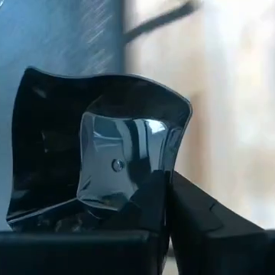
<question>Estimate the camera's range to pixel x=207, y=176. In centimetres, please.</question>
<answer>28</answer>
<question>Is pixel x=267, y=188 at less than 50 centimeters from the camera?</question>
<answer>yes</answer>
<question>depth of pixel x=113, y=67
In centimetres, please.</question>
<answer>39</answer>
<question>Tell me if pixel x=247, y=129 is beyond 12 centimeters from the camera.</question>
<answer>yes</answer>
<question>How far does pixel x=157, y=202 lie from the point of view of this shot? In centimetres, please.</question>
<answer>7</answer>
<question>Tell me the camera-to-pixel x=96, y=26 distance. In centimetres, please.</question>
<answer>43</answer>
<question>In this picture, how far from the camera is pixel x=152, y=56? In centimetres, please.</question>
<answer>35</answer>
